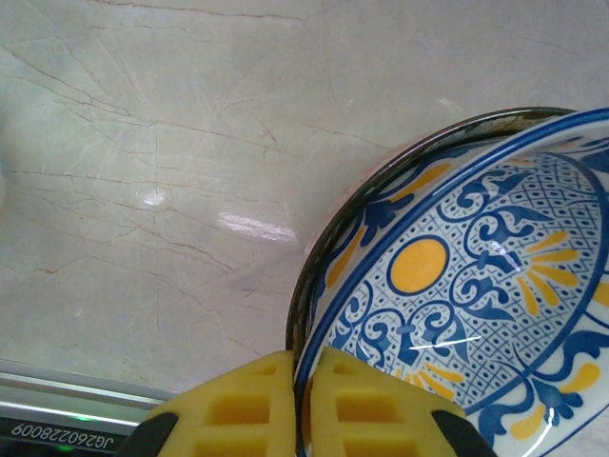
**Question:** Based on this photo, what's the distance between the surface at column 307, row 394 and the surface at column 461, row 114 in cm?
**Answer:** Around 11.5 cm.

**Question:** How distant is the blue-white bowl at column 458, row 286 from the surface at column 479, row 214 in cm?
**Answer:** Around 2.7 cm.

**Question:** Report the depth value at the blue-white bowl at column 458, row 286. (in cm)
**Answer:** Around 13.0 cm.

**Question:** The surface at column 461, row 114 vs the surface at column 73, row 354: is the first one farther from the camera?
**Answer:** No.

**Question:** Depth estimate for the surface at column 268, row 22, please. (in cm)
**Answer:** Around 12.2 cm.

